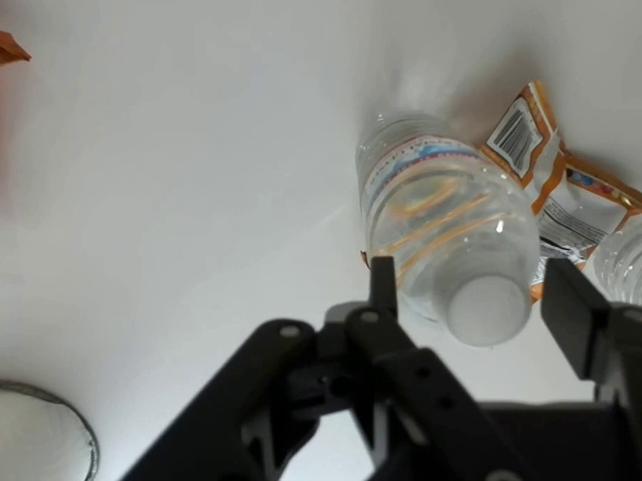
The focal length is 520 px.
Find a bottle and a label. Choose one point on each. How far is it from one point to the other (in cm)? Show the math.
Bottle: pixel (448, 219), depth ≈ 16.5 cm
Label: pixel (423, 148), depth ≈ 20.1 cm
Offset across the image ≈ 2.9 cm
Depth offset = 20.1 - 16.5 = 3.6 cm
Total distance = √(offset across the image² + depth offset²) = √(2.9² + 3.6²) = 4.6 cm
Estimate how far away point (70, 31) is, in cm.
28.7
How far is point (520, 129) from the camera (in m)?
0.29
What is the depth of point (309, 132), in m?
0.32
